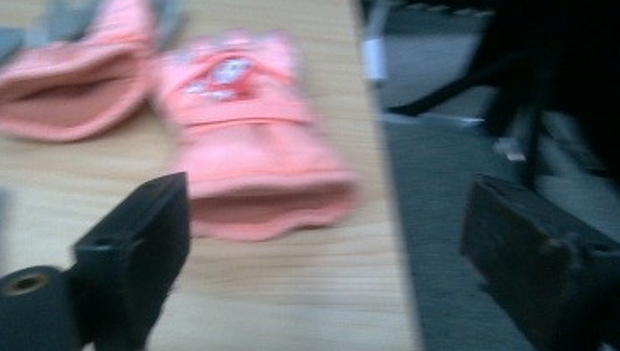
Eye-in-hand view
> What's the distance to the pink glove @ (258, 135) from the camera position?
I'd estimate 18.7 cm.
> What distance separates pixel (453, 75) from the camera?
163.0 cm from the camera.
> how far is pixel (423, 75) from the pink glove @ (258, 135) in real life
My estimate is 154.4 cm.
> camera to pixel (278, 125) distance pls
Around 19.4 cm.
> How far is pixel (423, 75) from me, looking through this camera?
159.2 cm.
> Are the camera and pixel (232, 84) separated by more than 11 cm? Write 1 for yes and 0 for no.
1
